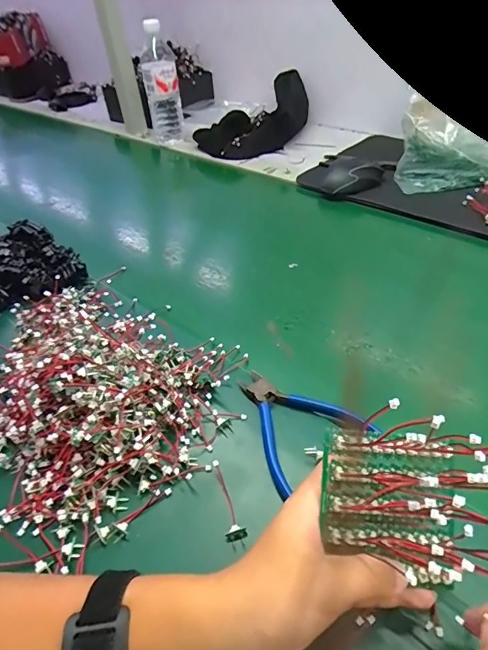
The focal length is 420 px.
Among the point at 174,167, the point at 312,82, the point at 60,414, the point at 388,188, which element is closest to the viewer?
the point at 60,414

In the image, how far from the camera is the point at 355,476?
24.5cm

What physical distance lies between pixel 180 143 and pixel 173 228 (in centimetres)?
23.4

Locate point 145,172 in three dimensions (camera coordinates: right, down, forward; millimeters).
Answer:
(-257, -397, 1095)

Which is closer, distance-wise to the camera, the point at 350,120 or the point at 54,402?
the point at 54,402

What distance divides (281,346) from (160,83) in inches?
29.30

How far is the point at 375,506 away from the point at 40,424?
261 millimetres

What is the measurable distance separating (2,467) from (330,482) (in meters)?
0.28

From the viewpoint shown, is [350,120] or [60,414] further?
[350,120]

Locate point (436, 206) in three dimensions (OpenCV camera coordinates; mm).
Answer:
(303, -187, 661)

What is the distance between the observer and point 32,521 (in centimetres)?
31.9

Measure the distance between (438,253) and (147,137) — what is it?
78.2 cm

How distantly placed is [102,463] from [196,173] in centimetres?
85.4

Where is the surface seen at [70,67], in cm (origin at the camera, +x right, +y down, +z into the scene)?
(-70.9, -105.3, 172.1)

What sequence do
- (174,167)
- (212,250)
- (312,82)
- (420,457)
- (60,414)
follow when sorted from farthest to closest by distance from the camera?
(312,82)
(212,250)
(174,167)
(60,414)
(420,457)

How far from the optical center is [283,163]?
0.85 meters

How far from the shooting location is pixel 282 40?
1.26 m

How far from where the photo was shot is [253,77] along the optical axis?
50.36 inches

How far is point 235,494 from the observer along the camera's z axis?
32.8 centimetres

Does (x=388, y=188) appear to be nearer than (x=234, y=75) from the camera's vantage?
Yes

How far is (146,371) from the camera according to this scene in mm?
378

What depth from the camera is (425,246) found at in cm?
61.4

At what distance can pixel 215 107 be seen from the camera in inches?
48.47
